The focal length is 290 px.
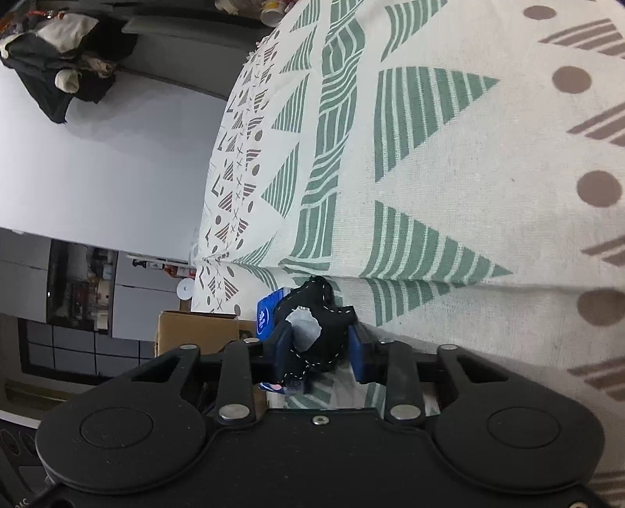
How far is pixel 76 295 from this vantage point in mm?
2116

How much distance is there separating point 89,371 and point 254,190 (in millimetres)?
3229

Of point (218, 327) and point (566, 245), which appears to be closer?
point (566, 245)

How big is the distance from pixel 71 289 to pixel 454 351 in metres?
3.216

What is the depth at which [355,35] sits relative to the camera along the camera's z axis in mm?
188

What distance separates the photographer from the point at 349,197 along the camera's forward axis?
0.160 m

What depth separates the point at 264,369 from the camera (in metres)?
0.092

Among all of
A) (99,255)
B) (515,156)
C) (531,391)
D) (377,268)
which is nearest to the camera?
(531,391)

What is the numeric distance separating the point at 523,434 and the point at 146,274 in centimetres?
268.8

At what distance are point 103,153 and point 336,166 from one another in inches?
56.94

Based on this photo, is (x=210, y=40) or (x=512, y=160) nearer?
(x=512, y=160)

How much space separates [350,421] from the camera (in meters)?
0.055

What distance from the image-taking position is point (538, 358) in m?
0.072

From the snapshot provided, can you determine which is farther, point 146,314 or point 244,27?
point 146,314

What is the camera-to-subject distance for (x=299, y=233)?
208 millimetres

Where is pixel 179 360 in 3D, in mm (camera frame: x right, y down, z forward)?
(-44, 32, 80)

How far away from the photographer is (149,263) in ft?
4.894

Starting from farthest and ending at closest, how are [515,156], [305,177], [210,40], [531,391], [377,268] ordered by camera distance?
[210,40], [305,177], [377,268], [515,156], [531,391]

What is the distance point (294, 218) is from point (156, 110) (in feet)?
4.829

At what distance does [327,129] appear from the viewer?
20.5cm

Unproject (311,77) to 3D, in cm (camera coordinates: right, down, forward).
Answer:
(-0.9, -17.5, 24.4)

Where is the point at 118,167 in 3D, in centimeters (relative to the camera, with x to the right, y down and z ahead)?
(-97.3, -43.7, 111.3)

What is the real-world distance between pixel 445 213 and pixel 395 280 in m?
0.037
